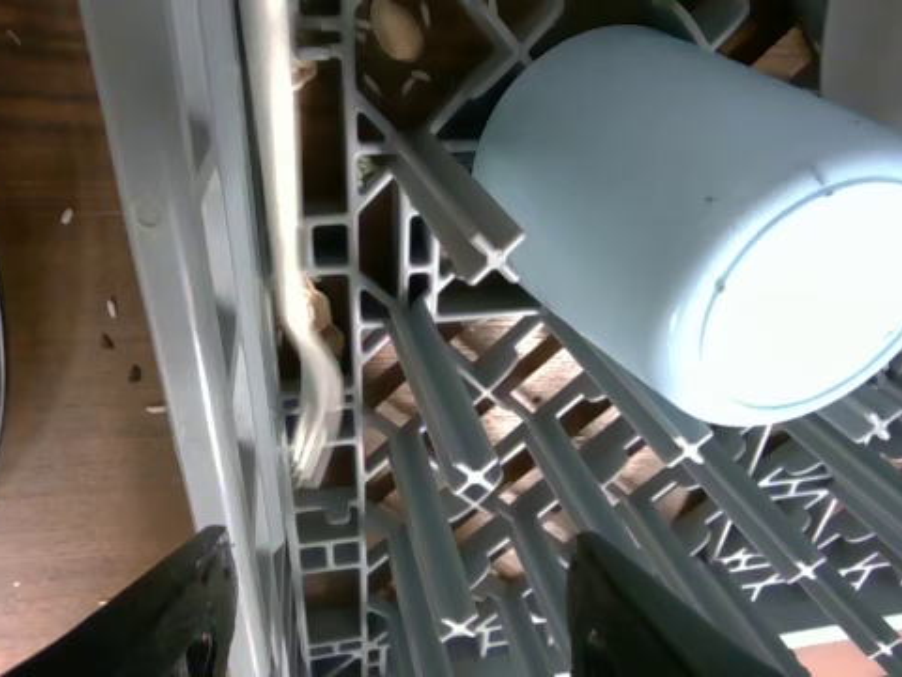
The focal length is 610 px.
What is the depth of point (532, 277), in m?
0.151
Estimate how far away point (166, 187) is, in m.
0.086
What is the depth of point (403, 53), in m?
0.172
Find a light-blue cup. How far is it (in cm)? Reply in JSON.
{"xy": [718, 224], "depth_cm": 10.3}
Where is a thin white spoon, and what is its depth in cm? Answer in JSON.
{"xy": [295, 283], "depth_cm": 19.1}
